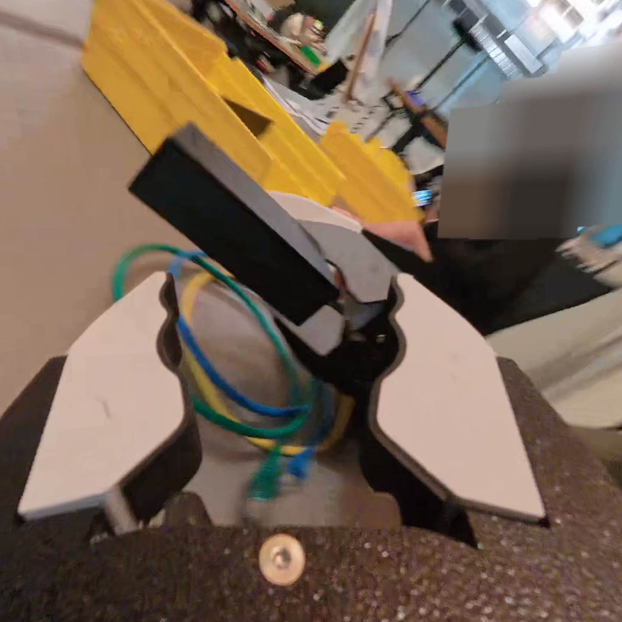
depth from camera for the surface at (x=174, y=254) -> Approximately 311 mm.
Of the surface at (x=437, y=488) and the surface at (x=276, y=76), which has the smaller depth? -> Should be the surface at (x=437, y=488).
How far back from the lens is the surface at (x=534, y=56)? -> Approximately 5089 mm.
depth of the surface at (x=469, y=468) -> 67 mm or so.
